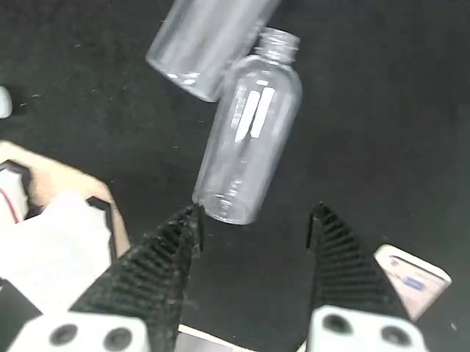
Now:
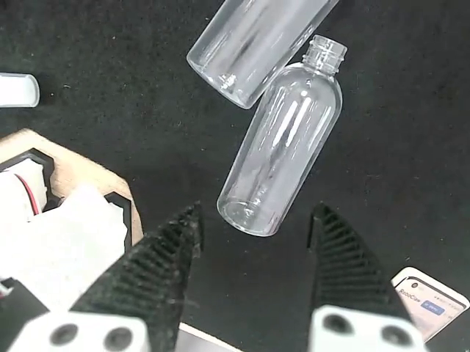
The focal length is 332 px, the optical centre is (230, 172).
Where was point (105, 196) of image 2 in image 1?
[86, 200]
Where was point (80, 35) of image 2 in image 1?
[45, 46]
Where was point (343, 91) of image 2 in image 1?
[302, 80]
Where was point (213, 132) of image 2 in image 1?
[183, 129]
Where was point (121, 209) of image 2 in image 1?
[103, 212]
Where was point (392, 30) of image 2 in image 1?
[341, 19]
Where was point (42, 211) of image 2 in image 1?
[24, 219]
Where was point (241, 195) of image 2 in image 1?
[215, 188]
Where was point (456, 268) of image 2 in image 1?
[432, 243]
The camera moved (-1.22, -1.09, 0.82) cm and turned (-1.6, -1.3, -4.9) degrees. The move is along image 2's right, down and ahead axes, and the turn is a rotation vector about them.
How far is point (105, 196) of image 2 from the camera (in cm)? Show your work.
Match in image 1: (86, 200)
Lens distortion: small
Corrected for the turn = (86, 200) rotated by (1.6, 1.3, 4.9) degrees = (94, 179)
Disparity in y = 179 - 196 = -17 px
Pixels from centre = 179 - 172 = 7 px
Depth = (focal length * move down - pixels from centre * move ahead) / disparity = (332 * (-1.09) - 7 * 0.82) / (-17) = (-361.88 - 5.74) / (-17) = -367.62 / (-17) = 21.6 cm
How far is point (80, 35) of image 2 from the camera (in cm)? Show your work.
Match in image 1: (45, 46)
Lens distortion: small
Corrected for the turn = (45, 46) rotated by (1.6, 1.3, 4.9) degrees = (64, 22)
Disparity in x = 64 - 80 = -16 px
Pixels from centre = 64 - 230 = -166 px
Depth = (focal length * move right - pixels from centre * move ahead) / disparity = (332 * (-1.22) - (-166) * 0.82) / (-16) = (-405.04 - (-136.12)) / (-16) = -268.92 / (-16) = 16.8 cm
